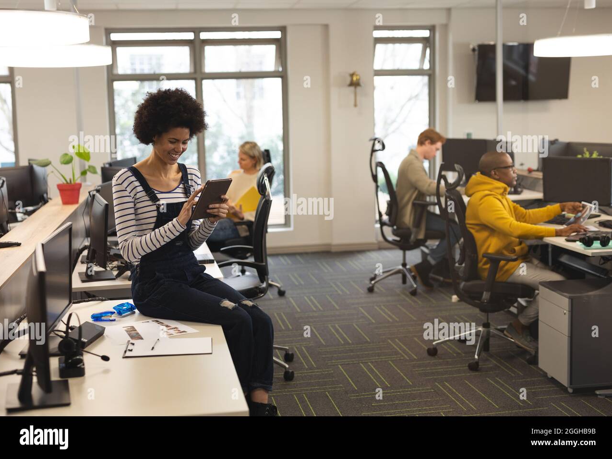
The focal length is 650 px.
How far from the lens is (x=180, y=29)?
7.25m

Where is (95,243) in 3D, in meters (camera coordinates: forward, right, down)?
(3.29, -1.06, 0.07)

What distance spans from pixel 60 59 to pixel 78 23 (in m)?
1.19

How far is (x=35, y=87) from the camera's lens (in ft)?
22.7

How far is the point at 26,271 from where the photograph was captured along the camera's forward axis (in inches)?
121

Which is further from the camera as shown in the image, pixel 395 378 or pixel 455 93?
pixel 455 93

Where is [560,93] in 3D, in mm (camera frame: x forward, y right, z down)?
(7555, 2945, -1575)

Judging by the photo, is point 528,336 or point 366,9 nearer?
point 528,336

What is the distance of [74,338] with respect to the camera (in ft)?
7.59

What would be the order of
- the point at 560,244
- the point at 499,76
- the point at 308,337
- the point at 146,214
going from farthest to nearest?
the point at 499,76, the point at 308,337, the point at 560,244, the point at 146,214

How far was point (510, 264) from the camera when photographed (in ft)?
13.2

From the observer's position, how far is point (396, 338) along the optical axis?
459 cm

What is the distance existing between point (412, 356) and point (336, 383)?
661 millimetres

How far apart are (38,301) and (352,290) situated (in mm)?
4295

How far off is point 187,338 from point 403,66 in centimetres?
603

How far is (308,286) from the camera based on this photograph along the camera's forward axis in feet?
20.1

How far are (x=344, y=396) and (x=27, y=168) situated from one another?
3.50m

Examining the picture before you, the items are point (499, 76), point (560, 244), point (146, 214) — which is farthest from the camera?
point (499, 76)

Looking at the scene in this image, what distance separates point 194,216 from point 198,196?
3.4 inches

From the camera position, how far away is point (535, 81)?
24.5ft

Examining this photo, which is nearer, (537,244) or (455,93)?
(537,244)

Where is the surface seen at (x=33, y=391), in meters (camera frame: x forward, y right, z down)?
(1.94, -0.81, 0.48)
